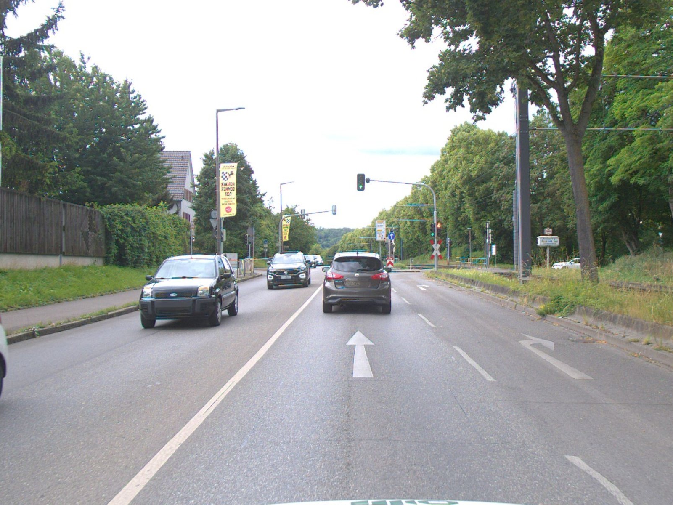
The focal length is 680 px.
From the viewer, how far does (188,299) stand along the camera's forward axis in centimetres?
1502

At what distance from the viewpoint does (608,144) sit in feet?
137

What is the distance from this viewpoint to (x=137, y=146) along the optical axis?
38884 mm

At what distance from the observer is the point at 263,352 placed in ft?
34.4

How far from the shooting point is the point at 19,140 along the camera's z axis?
26207 mm

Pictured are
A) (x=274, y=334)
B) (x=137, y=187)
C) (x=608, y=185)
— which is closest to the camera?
(x=274, y=334)

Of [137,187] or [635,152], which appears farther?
[137,187]

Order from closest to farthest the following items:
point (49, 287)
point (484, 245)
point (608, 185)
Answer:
point (49, 287) < point (608, 185) < point (484, 245)

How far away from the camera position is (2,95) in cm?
2623

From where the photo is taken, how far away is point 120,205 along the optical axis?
3355 cm

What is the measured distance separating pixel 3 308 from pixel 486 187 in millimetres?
64383

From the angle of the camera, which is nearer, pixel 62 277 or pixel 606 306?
pixel 606 306

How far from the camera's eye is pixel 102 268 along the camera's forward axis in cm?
2962

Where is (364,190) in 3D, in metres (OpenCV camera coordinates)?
(1.80, -3.83, 43.62)

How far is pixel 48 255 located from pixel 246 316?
12608 mm

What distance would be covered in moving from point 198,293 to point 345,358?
20.4 feet

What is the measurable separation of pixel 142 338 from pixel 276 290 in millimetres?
15903

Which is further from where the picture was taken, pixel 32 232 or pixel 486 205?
pixel 486 205

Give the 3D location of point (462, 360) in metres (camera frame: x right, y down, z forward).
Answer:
(1.79, 1.47, 9.59)

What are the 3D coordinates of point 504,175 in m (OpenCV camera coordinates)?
(16.67, -7.28, 66.79)

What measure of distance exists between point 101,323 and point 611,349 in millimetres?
11803

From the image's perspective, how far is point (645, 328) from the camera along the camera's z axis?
11703mm

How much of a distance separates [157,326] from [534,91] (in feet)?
39.4
